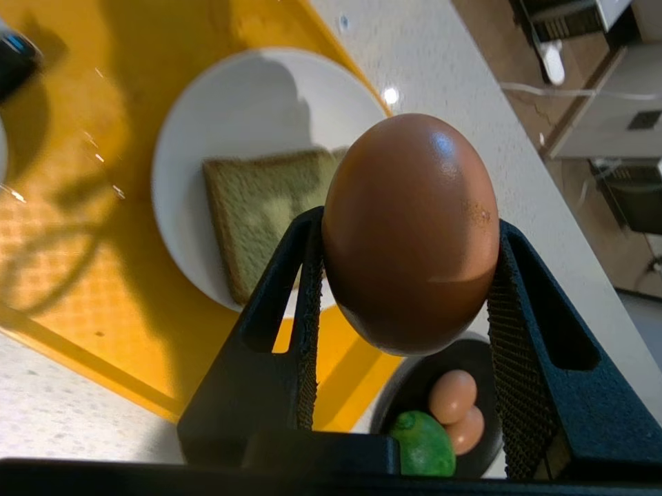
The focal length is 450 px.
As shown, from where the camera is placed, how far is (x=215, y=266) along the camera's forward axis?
1.061ft

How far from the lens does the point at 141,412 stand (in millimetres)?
338

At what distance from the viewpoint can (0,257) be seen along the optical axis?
11.02 inches

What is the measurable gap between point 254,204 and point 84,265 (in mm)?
117

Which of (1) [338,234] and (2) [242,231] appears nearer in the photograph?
(1) [338,234]

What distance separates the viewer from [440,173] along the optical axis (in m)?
0.094

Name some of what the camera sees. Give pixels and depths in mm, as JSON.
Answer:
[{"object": "egg", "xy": [412, 231], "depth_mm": 92}]

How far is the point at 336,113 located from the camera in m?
0.343

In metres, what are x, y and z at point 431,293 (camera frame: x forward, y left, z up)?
(0.094, -0.022, -0.010)

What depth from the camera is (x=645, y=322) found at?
104.9 centimetres

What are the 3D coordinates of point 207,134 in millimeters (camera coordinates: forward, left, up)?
(306, 83, 76)

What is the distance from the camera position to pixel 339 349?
1.346 ft

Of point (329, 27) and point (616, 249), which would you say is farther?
point (616, 249)

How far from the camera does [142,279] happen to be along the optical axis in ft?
1.047

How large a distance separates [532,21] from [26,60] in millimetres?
1733

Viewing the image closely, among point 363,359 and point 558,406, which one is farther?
point 363,359

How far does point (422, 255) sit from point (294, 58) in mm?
268

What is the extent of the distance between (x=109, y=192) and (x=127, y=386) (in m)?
0.134
